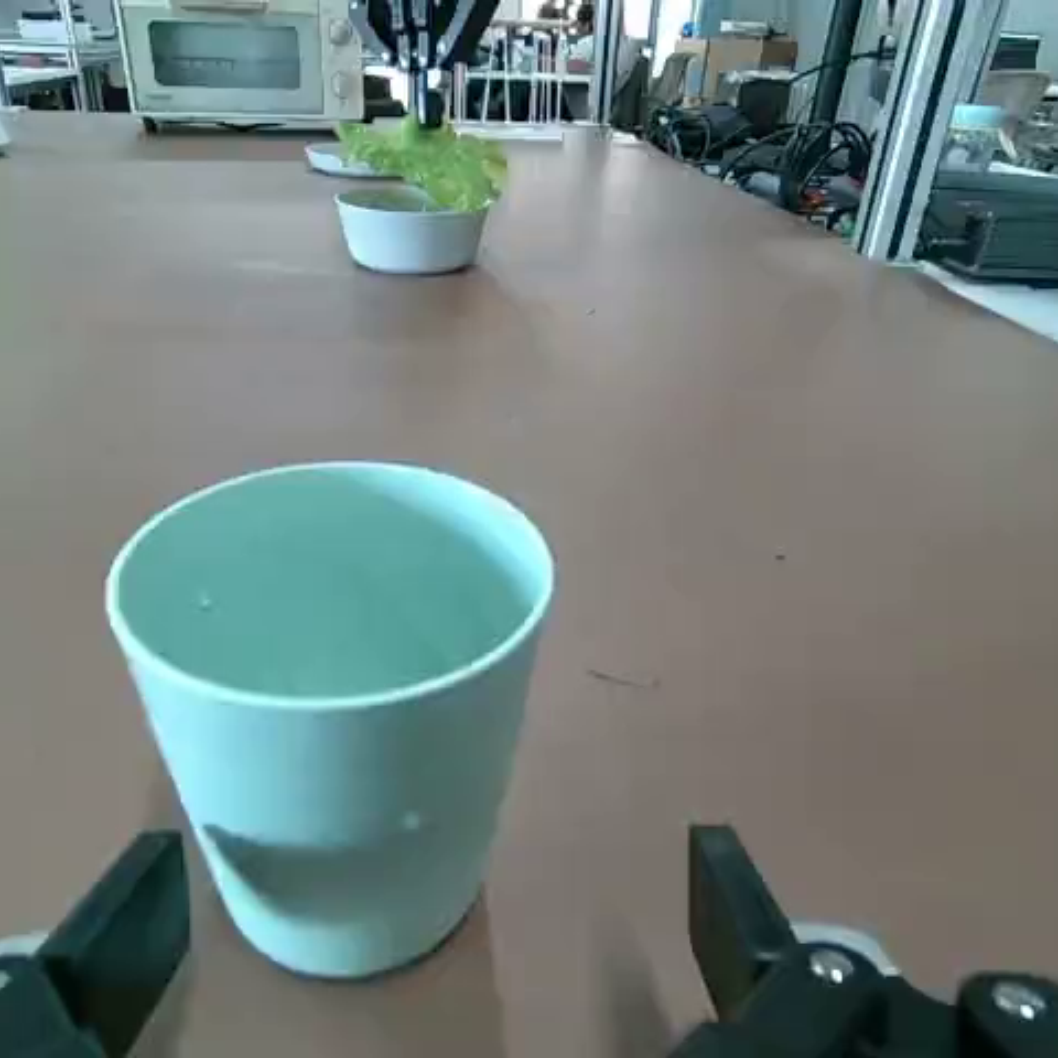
Q: Do you know how wide the pale mint-green cup at (x=331, y=715) is?
A: approximately 66 millimeters
Q: Say which is nearer to the lens: the small grey bowl at (x=413, y=232) or the pale mint-green cup at (x=331, y=715).
A: the pale mint-green cup
Q: The pale mint-green cup at (x=331, y=715): how long?
A: approximately 100 millimeters
